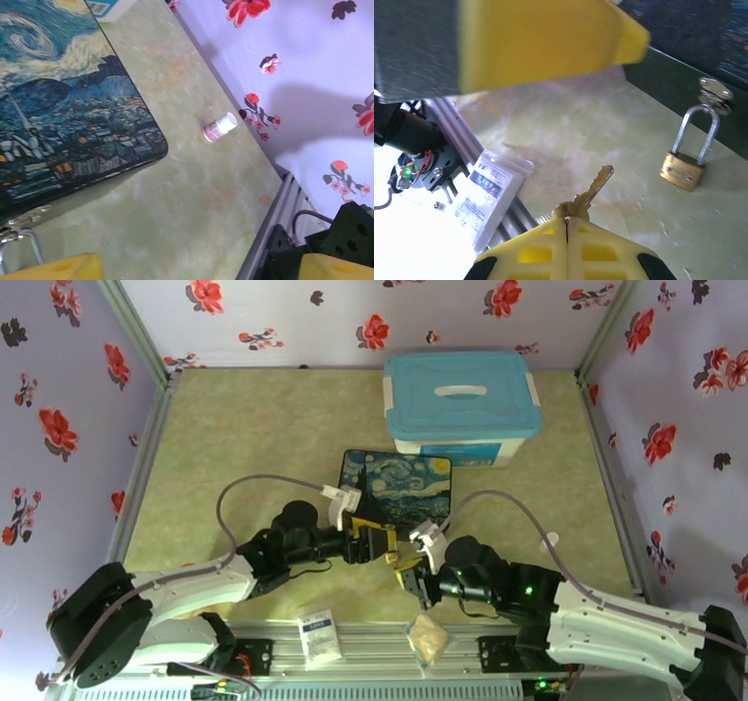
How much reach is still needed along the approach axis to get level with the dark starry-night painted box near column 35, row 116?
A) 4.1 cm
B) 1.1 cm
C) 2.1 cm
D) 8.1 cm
D) 8.1 cm
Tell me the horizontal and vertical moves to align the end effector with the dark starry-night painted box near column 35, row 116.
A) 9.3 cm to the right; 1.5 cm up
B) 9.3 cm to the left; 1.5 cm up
B) 9.3 cm to the left; 1.5 cm up
